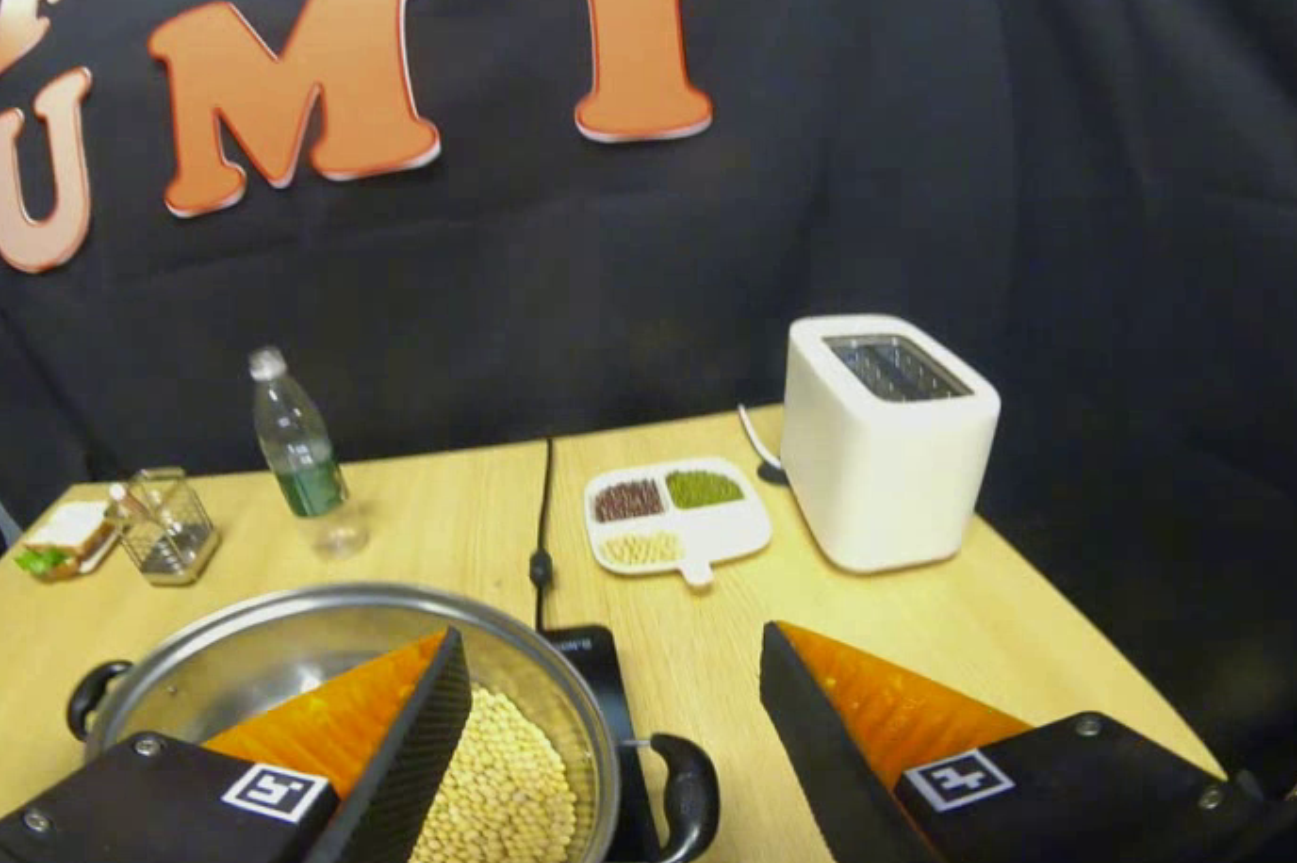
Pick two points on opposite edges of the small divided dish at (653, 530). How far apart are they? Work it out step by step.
Real size ≈ 16.5 cm
Edge pixels: (589, 538), (766, 511)
Size in the image = sqrt((766 - 589)^2 + (538 - 511)^2) = 179 px
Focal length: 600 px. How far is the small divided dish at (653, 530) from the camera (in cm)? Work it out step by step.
Distance from the camera = focal length * real size / size in the image = 600 * 16.5 / 179 = 55.3 cm
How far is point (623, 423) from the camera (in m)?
0.828
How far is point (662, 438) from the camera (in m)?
0.713
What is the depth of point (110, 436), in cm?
73.2
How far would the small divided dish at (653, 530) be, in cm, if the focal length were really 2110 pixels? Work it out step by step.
Distance from the camera = focal length * real size / size in the image = 2110 * 16.5 / 179 = 194.5 cm
